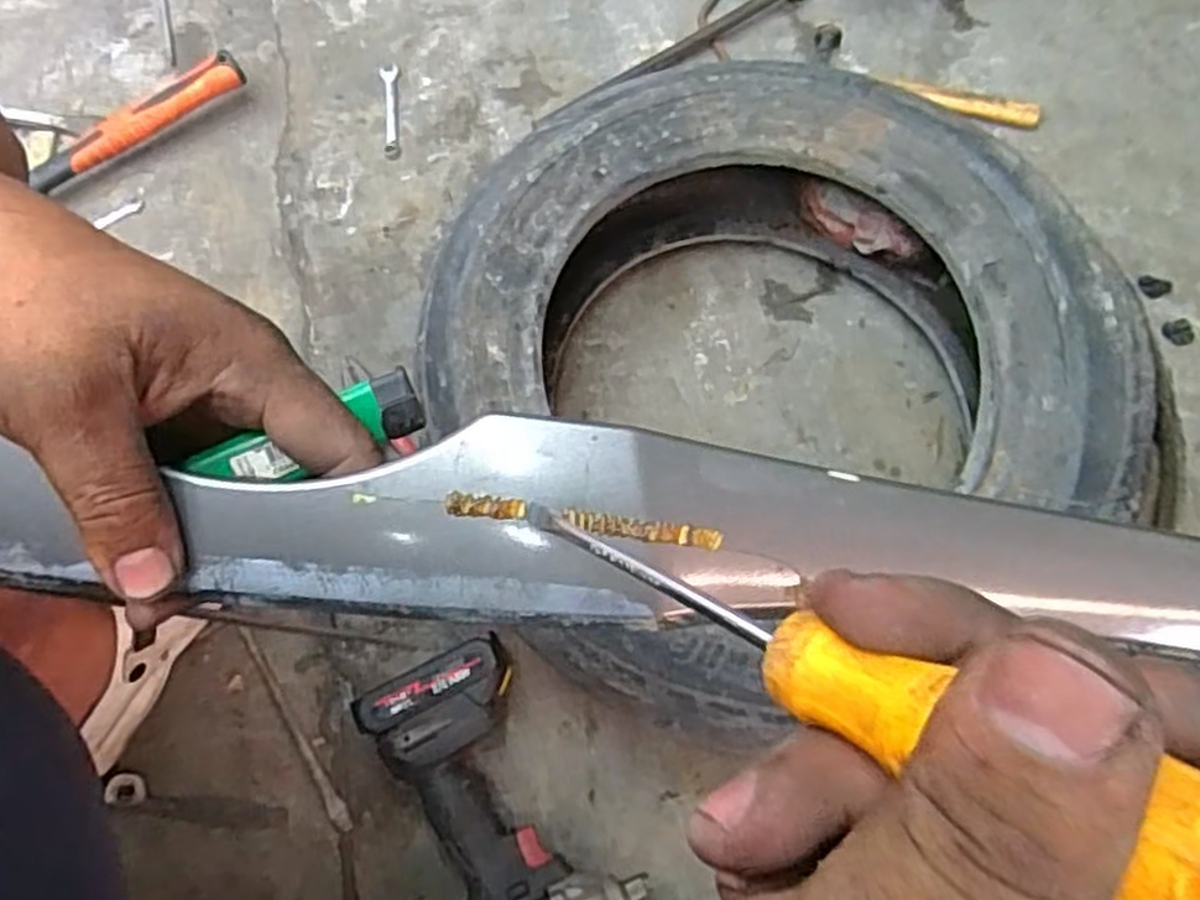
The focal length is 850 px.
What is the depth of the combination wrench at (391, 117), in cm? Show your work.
Edge pixels: (389, 66), (396, 158)
Physical size across the view ≈ 10.2 cm
Size in pixels = √((396 - 389)² + (158 - 66)²) = 92 px
Depth = focal length · physical size / size in pixels = 850 · 10.2 / 92 = 94.2 cm
